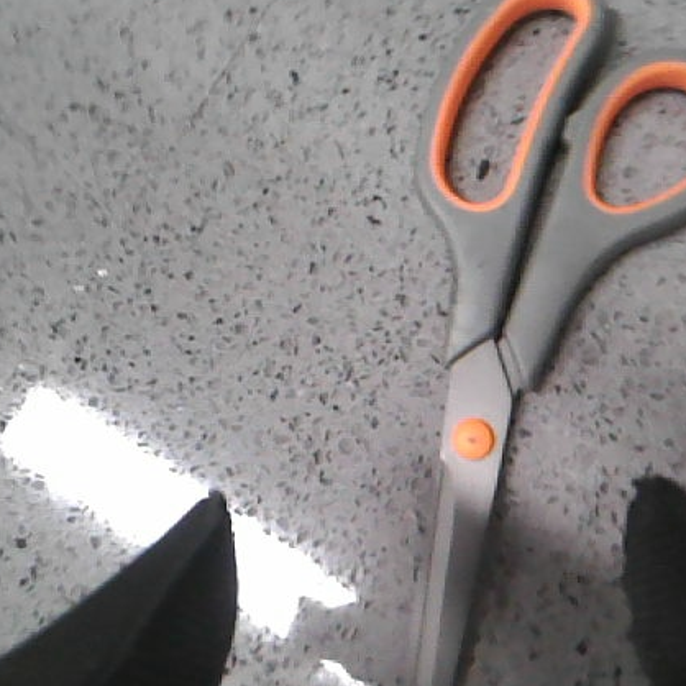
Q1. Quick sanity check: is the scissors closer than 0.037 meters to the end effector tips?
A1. No.

